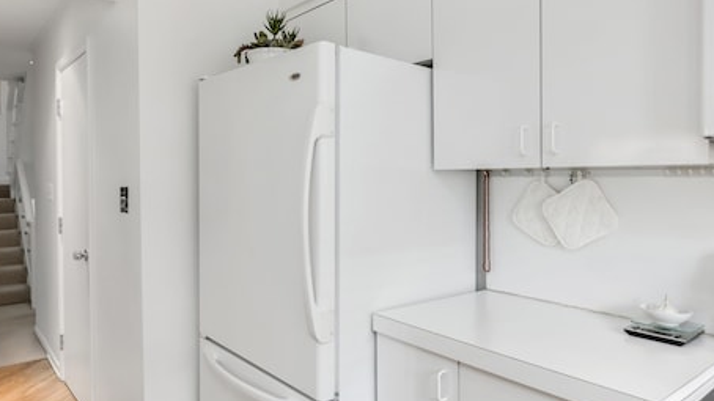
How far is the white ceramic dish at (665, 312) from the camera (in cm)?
143.8
